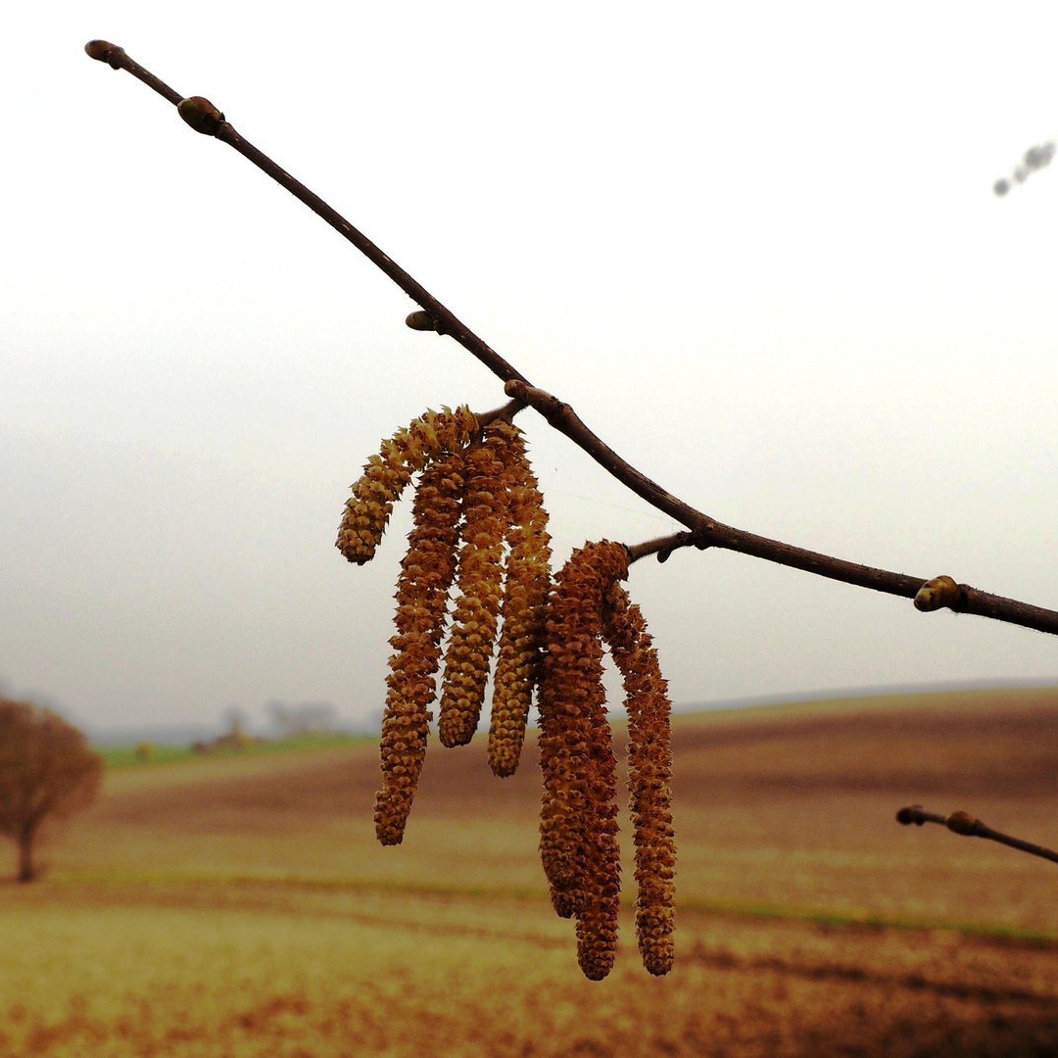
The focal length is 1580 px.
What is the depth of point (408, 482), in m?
0.20
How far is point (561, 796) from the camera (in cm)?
19.8
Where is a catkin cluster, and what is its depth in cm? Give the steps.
Pixel: (597, 763)
Edge pixels: (588, 545), (608, 969)
Apparent size = sqrt((608 - 588)**2 + (969 - 545)**2) = 424 px
Physical size ~ 5.4 cm
Distance = focal length * physical size / apparent size = 1580 * 5.4 / 424 = 20.1 cm
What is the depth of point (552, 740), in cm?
20.2
